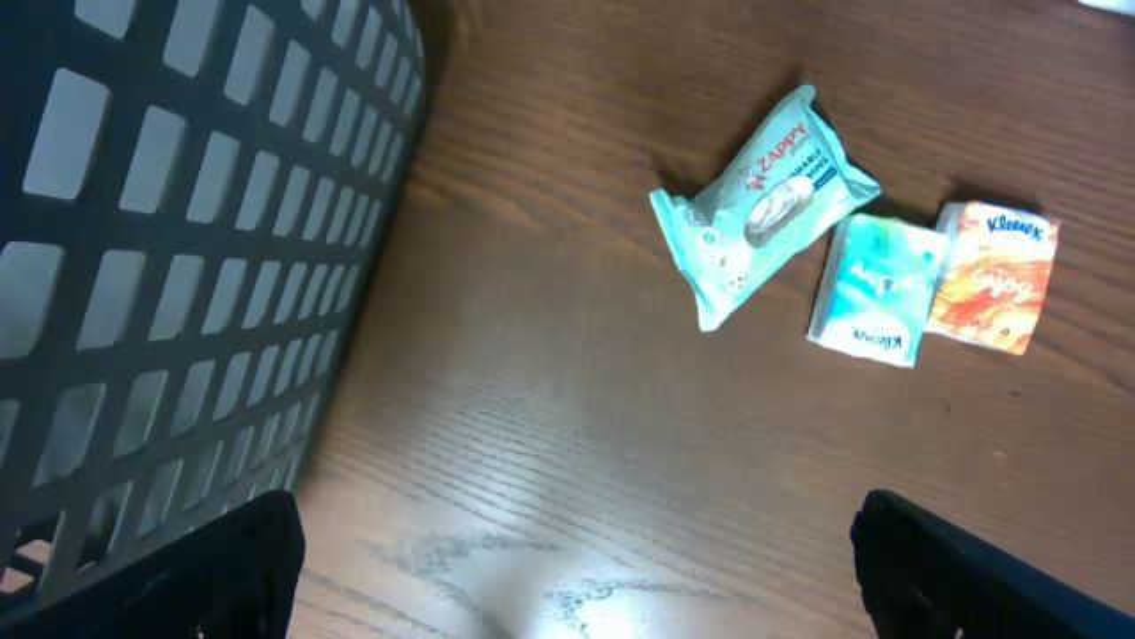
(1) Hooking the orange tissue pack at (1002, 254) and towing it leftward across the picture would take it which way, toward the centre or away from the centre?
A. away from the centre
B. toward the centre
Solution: B
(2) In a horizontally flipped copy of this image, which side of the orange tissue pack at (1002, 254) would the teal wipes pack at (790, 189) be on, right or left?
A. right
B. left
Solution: A
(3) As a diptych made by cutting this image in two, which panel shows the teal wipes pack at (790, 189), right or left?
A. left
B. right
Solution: B
